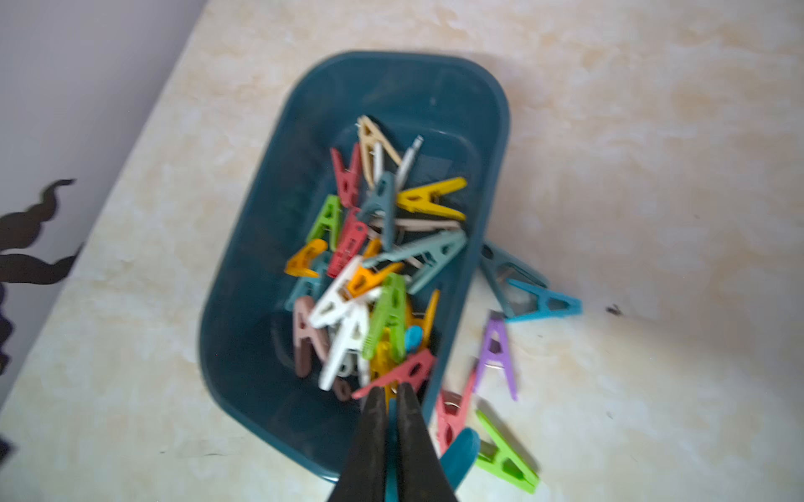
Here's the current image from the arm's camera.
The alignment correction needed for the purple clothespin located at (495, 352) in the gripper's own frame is 6.9cm to the right and 6.1cm down.
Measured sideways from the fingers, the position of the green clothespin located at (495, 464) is 6.3cm to the right.
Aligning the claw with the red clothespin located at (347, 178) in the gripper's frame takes 4.3cm to the left and 2.7cm up.
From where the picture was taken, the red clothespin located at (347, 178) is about 24.5cm away.
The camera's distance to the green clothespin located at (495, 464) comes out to 17.8cm.
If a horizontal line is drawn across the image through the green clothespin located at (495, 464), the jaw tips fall above it.
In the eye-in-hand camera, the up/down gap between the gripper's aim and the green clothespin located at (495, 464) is 10.8cm down.
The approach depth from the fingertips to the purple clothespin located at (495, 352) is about 8.1cm.
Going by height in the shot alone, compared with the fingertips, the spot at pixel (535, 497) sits lower.
